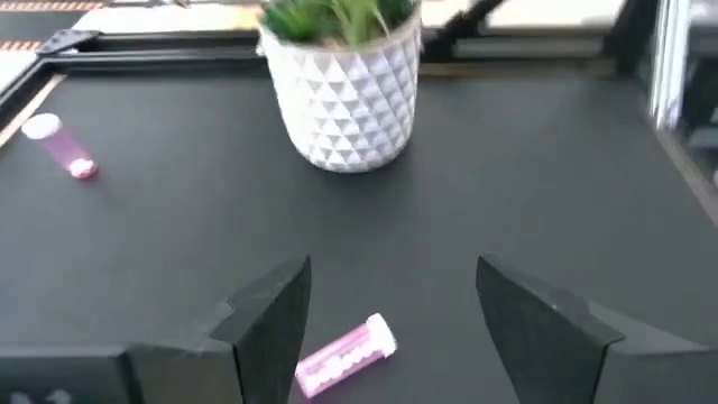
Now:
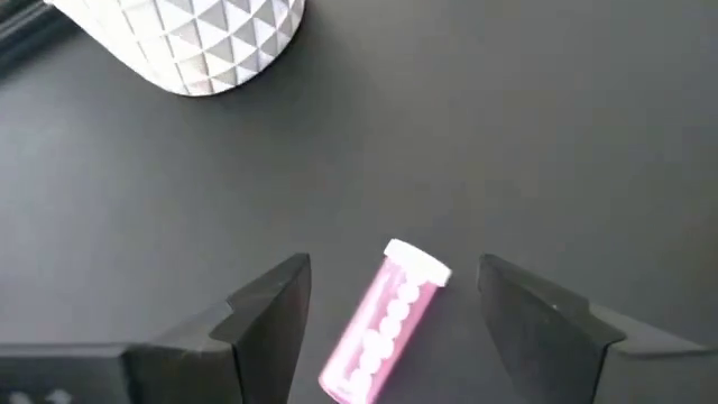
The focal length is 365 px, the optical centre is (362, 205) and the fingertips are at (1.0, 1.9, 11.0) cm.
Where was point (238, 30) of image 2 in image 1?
[367, 135]
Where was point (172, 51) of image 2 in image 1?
[322, 126]
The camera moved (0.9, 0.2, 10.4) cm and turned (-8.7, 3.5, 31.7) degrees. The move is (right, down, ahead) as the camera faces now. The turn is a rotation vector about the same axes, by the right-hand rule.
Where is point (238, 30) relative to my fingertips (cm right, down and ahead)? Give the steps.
Match in image 1: (367, 135)
Lens distortion: small
Without the rotation = (367, 135) rotated by (8.7, -3.5, -31.7) degrees = (291, 92)
Shift in y = 92 - 30 = 62 px
Pixels from centre = 92 - 205 = -113 px
Depth = (focal length * move down - pixels from centre * move ahead) / shift = (365 * 0.2 - (-113) * 10.4) / 62 = (73 - (-1175.2)) / 62 = 1248.2 / 62 = 20.1 cm
Right of the camera = (x - centre x) * depth / focal length = (238 - 362) * 20.1 / 365 = -6.8 cm
Down from the camera = (y - centre y) * depth / focal length = (30 - 205) * 20.1 / 365 = -9.6 cm
From the fingertips = (right, down, depth) - fingertips = (-6.8, -9.6, 20.1) - (1.0, 1.9, 11.0) = (-7.8, -11.5, 9.1) cm
Between the fingers? no
